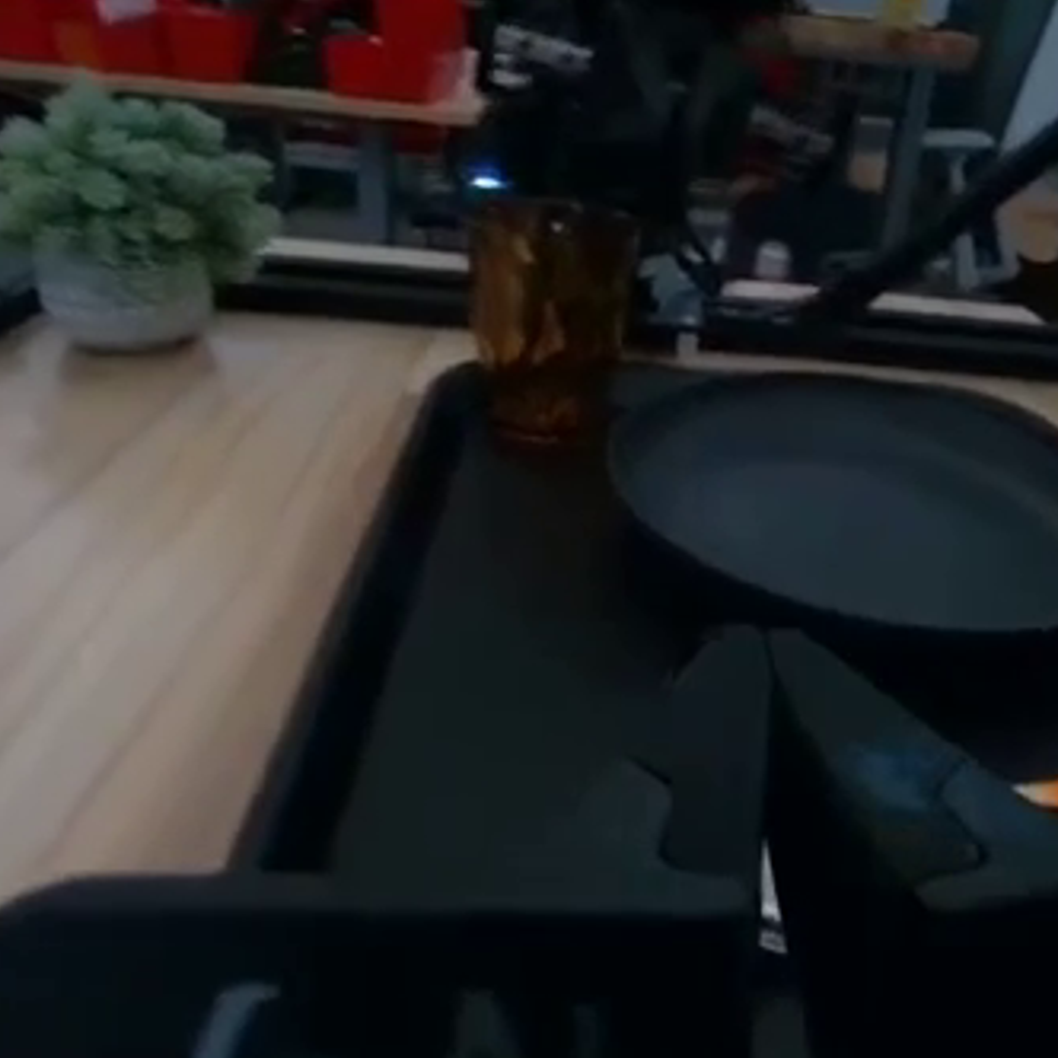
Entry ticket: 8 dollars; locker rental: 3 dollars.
Input: What gripper opening do I need for the amber tumbler at 546,320? In m, please. Format: JSON
Output: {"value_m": 0.082}
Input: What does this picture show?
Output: A dark gripper reaches over a black tray holding an amber glass and a round dark dish, with a potted green plant nearby.
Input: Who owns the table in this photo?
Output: Can't tell from the photo
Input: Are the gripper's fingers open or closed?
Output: Closed, with the tips together
Input: Estimate the physical length of the amber tumbler at 546,320 from the picture. In m, please. Format: JSON
Output: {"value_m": 0.127}
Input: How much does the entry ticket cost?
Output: The entry ticket costs 8 dollars.
